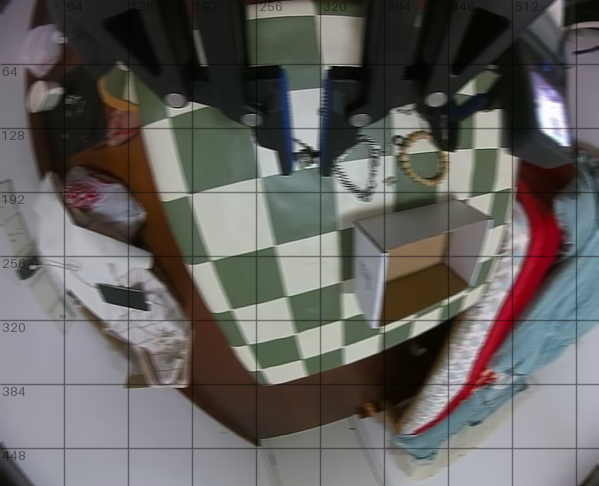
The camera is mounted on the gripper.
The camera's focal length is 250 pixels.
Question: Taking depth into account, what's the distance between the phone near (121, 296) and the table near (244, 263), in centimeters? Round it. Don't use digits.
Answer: Forty-eight centimetres

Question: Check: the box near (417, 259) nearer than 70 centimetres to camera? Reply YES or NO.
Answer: YES

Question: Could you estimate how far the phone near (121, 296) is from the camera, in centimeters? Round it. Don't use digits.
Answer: Fifty-one centimetres

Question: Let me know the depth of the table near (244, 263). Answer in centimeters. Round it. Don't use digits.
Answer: Twenty-eight centimetres

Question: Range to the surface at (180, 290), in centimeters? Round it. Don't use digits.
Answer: Seventy-nine centimetres

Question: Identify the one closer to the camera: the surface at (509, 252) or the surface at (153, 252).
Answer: The surface at (509, 252)

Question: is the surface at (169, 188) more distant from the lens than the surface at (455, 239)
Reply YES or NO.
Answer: NO

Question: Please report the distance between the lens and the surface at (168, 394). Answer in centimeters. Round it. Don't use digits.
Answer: Eighty-six centimetres

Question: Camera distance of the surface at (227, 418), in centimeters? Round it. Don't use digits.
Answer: One hundred thirty-seven centimetres

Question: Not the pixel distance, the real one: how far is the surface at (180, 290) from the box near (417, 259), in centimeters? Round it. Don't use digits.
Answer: Seventy-six centimetres

